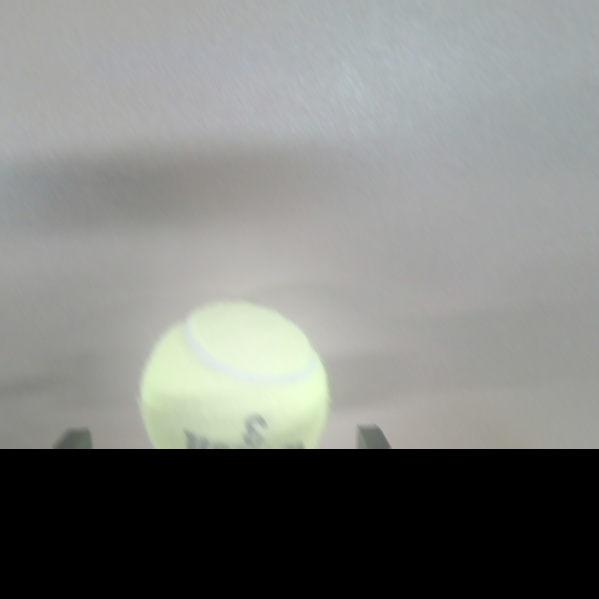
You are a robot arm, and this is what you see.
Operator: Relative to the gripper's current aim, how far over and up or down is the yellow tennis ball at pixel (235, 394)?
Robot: Right 0.004 meters, up 0.024 meters.
